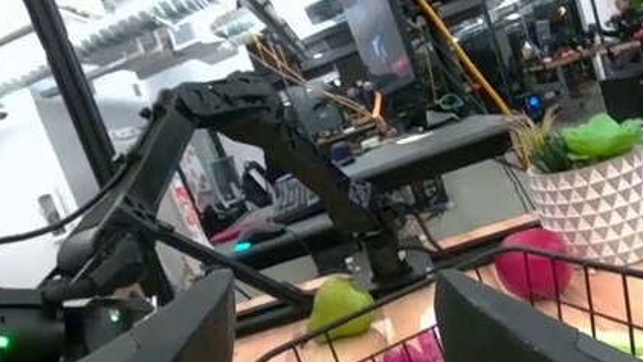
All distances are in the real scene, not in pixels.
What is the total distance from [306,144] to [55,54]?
0.42m

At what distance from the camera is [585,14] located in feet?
16.14

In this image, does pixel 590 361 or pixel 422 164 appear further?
pixel 422 164

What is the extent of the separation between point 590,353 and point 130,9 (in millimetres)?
4794

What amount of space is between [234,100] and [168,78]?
457.8 cm

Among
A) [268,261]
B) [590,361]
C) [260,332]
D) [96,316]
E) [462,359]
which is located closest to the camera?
[590,361]

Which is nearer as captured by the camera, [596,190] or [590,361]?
[590,361]

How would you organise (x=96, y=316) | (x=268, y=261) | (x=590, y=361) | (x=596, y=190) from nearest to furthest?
(x=590, y=361), (x=96, y=316), (x=596, y=190), (x=268, y=261)

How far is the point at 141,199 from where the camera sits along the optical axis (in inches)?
17.52

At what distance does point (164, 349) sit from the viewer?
6.6 centimetres

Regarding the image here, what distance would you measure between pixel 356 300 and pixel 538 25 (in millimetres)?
5125

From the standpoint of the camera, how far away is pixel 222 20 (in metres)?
4.78

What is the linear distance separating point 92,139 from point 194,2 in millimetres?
4082

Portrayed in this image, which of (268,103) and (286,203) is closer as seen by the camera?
(268,103)

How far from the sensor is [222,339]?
8.8 cm

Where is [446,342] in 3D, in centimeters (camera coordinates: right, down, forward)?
(2.5, 3.3, 10.0)

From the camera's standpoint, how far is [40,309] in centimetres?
35.8

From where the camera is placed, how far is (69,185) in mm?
4247

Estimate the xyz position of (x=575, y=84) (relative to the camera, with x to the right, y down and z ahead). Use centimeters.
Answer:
(243.5, -92.4, 491.0)

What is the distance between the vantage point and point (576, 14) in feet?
16.27

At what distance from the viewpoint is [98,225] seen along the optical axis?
1.357ft

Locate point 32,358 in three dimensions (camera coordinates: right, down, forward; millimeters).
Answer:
(-207, 127, 336)

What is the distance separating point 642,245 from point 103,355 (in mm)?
661
